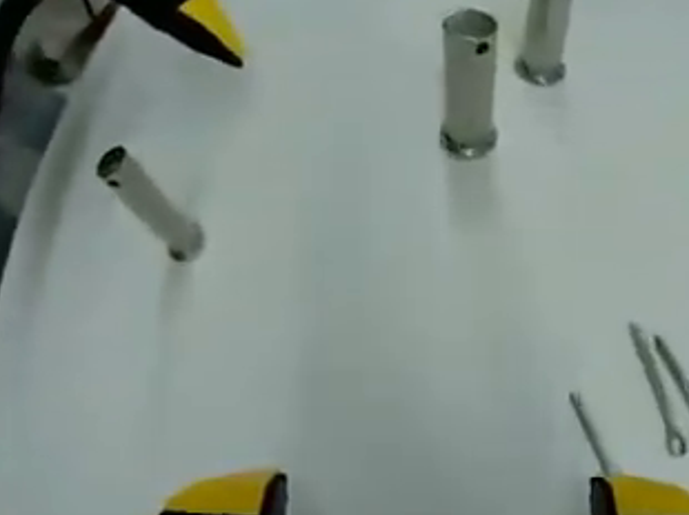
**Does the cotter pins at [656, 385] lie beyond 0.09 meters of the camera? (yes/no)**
Yes.

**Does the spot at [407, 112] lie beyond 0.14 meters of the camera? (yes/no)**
Yes.

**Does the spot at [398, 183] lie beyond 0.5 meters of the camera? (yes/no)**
No.

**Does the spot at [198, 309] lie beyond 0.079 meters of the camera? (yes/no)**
Yes.

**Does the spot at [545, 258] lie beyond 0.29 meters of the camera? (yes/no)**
No.

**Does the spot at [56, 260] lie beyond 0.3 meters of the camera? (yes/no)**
No.

